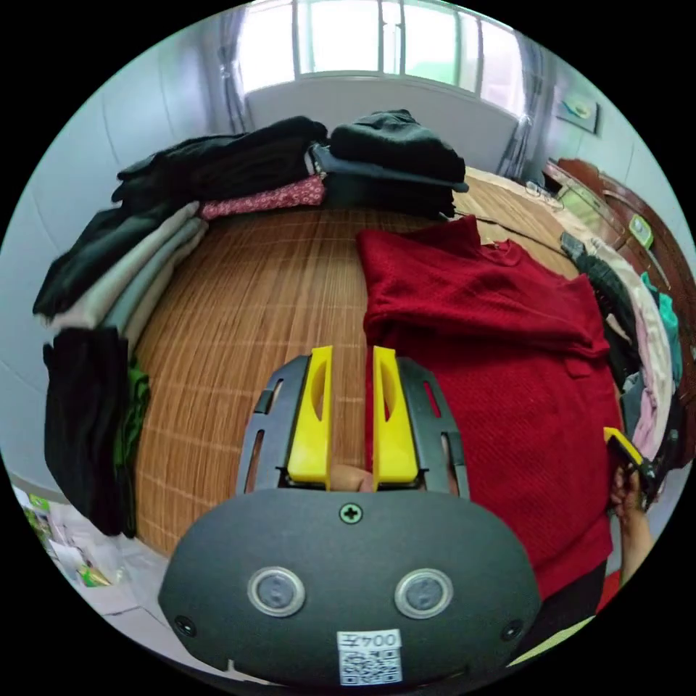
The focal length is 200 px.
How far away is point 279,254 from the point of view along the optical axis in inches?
17.02

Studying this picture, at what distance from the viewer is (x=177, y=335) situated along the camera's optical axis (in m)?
0.33

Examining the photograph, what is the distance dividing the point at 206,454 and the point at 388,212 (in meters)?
0.74

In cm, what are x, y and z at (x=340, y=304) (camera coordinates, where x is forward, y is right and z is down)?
(36.5, -2.0, -9.2)

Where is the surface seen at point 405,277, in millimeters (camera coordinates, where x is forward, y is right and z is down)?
(371, 106, -151)

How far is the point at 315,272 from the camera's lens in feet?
1.33

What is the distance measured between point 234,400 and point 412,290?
359 millimetres

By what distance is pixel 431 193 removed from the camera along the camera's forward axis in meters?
0.46

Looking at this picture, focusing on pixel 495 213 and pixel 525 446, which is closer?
pixel 525 446

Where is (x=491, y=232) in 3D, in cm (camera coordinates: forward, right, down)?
(53.2, 48.6, -42.6)

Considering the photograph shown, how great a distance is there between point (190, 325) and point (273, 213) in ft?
1.45

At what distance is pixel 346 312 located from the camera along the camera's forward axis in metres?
0.36

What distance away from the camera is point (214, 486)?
8.60 inches

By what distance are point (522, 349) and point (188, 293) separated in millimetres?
745

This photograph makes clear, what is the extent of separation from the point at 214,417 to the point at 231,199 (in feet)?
2.04

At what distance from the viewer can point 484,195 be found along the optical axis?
732 millimetres

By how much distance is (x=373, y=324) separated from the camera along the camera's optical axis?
1.022ft

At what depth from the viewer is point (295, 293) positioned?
377 millimetres

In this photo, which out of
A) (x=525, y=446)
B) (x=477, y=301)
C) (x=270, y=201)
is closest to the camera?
(x=525, y=446)

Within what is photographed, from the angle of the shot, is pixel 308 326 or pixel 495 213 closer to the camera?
pixel 308 326

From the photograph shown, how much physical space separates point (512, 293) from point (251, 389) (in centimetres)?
56.8

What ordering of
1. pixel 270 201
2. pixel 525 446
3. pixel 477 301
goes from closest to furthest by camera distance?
1. pixel 525 446
2. pixel 477 301
3. pixel 270 201
